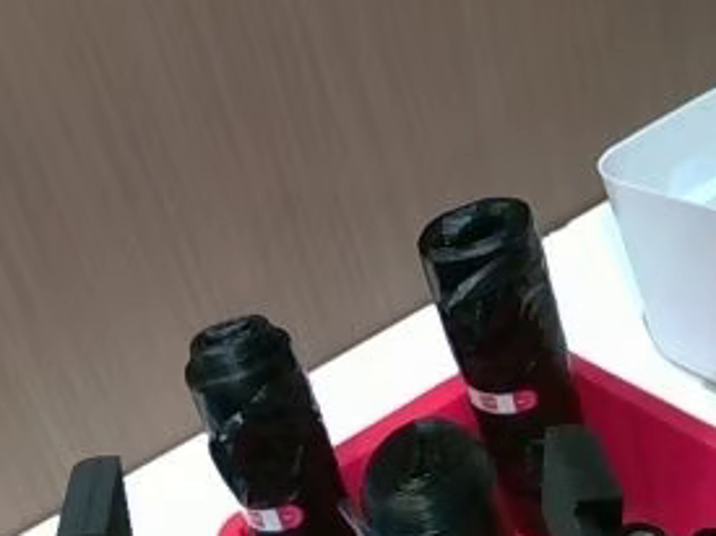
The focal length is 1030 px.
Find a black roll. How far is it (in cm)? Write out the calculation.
Location: (269, 441)
Edges: (246, 518), (339, 484)
Size in the image = √((339 − 246)² + (518 − 484)²) = 99 px
True size ≈ 3.7 cm
Distance = focal length × true size / size in the image = 1030 × 3.7 / 99 = 38.5 cm
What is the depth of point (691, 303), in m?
0.493
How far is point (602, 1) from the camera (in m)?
0.693
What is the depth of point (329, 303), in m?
0.640
